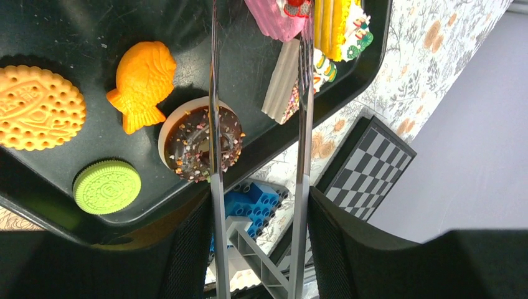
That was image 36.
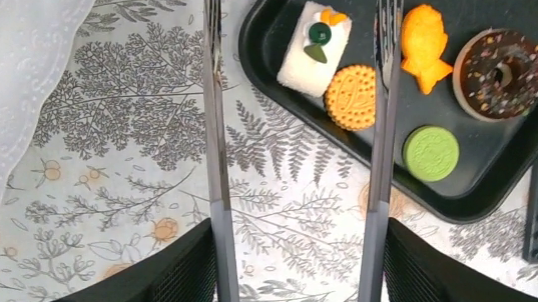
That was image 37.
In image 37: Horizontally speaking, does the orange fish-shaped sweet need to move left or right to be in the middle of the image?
left
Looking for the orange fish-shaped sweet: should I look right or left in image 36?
left
